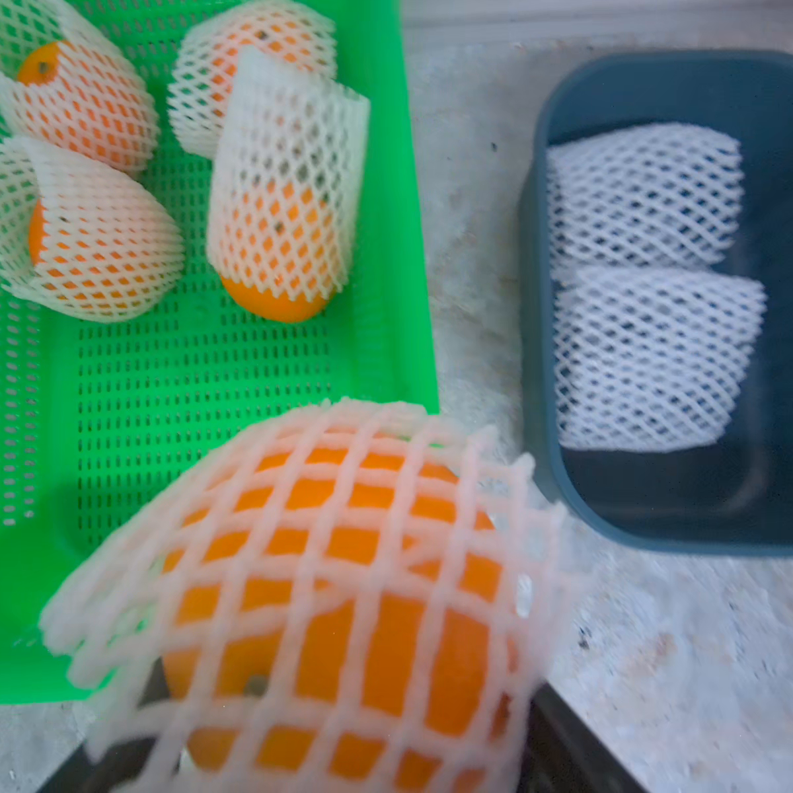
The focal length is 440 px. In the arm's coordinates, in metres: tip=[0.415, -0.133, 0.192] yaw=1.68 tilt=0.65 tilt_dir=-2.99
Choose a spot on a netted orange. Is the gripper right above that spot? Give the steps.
Netted orange: at (343, 584)
Spot straight below the gripper: (345, 661)
Gap right in the picture ≈ 0.000 m
Gap up in the picture ≈ 0.020 m
Picture right, in the arm's axes = (cos(yaw), sin(yaw)) = (cos(1.68), sin(1.68)) = (-0.109, 0.994)
Picture up, in the arm's axes = (-sin(yaw), cos(yaw)) = (-0.994, -0.109)
Move = gap right * picture right + gap up * picture up = 0.000 * (-0.109, 0.994) + 0.020 * (-0.994, -0.109) = (-0.020, -0.002) m
Goal = tip + move = (0.415, -0.133) + (-0.020, -0.002) = (0.395, -0.135) m
Length of the move = sqrt((-0.020)^2 + (-0.002)^2) = 0.02010 m
Lined up (within 0.02 m)? 0.02010 >= 0.02, so no
